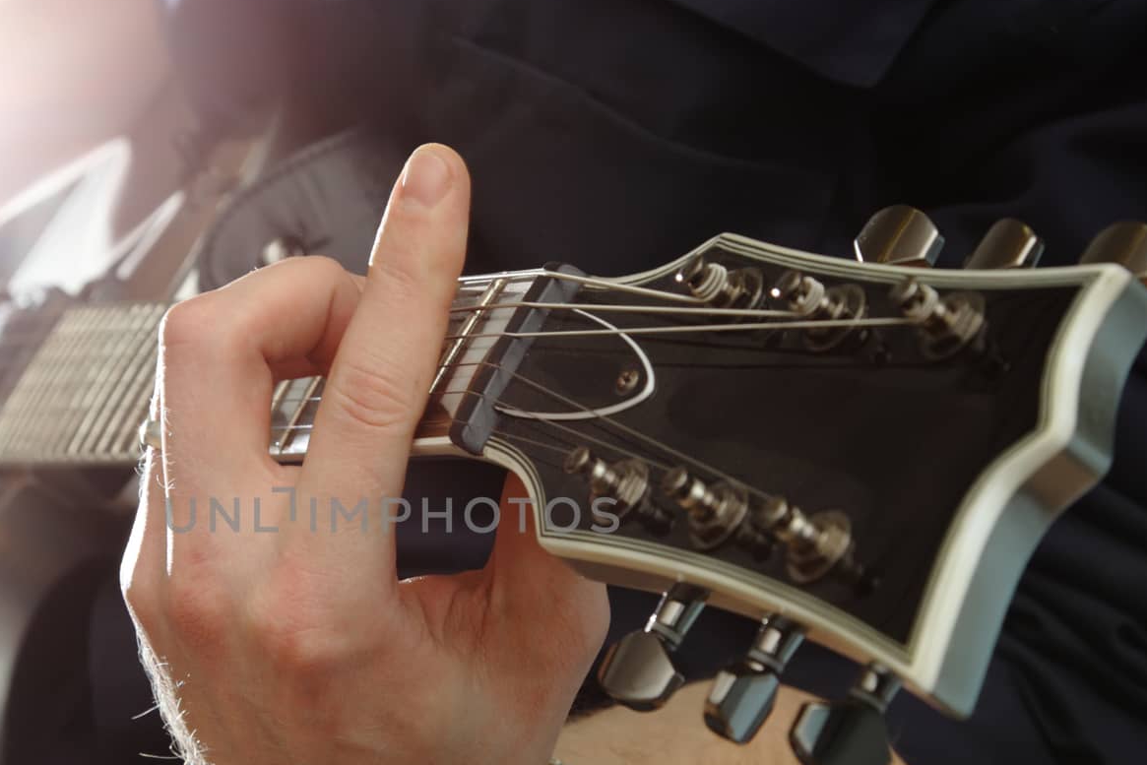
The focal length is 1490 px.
How far into the scene is the fret wire @ [125, 376], counting from the camera?
a. 19 inches
b. 10 inches
Answer: a.
The guitar neck @ [121, 357] — depth?
a. 10 inches
b. 19 inches
Answer: b.
